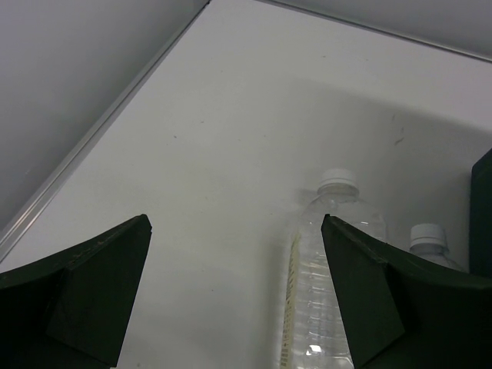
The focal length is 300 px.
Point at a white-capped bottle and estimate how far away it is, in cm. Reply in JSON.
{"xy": [313, 338], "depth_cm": 22.6}
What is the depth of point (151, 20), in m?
0.538
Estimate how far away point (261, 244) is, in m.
0.308
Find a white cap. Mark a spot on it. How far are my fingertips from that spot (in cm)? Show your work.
Where the fingertips would meet: pixel (235, 222), depth ≈ 14.9 cm
White cap: pixel (334, 176), depth ≈ 28.6 cm
Ahead = object depth - fingertip depth = 28.6 - 14.9 = 13.7 cm
Right of the fingertips ≈ 8.8 cm
Down from the fingertips ≈ -2.6 cm
Total distance = sqrt(ahead^2 + right^2 + down^2) = sqrt(13.7^2 + 8.8^2 + (-2.6)^2) = 16.5 cm
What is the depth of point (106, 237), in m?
0.110
